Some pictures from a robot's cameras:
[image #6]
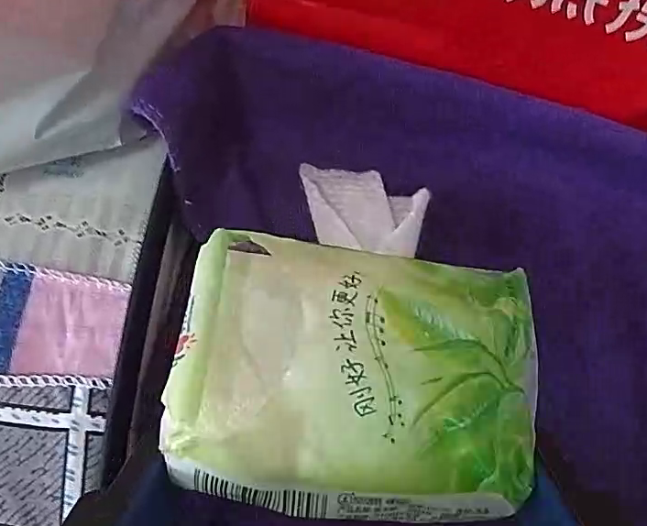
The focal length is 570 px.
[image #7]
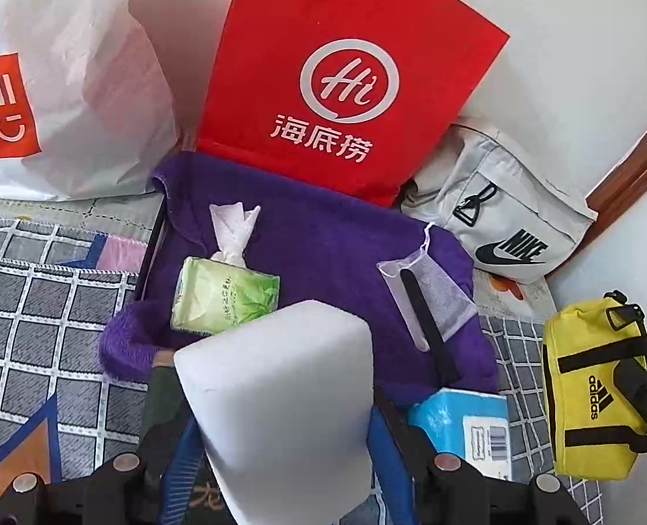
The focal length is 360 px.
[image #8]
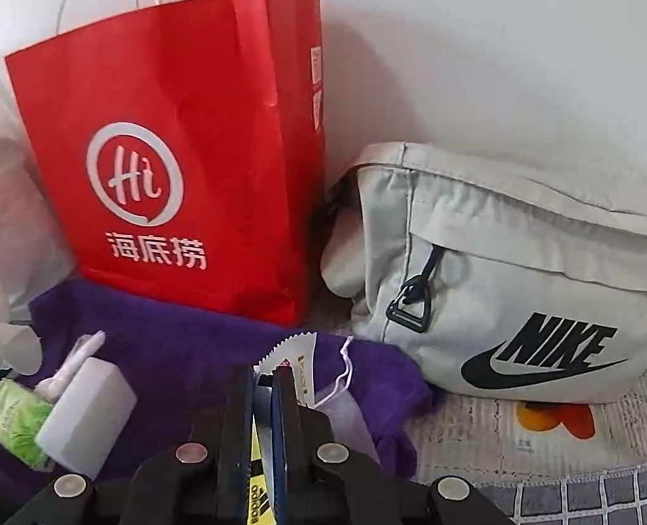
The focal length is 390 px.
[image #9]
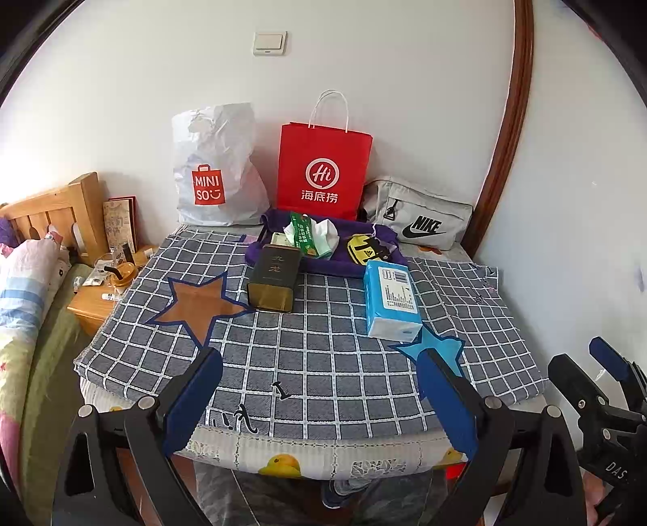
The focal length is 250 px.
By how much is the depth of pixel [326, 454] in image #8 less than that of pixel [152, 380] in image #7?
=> 0.100 metres
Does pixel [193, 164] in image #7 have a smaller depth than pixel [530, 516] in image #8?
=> No
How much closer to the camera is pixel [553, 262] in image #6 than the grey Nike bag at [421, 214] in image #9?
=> 0.435 metres
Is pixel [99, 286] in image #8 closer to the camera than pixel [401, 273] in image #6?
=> No
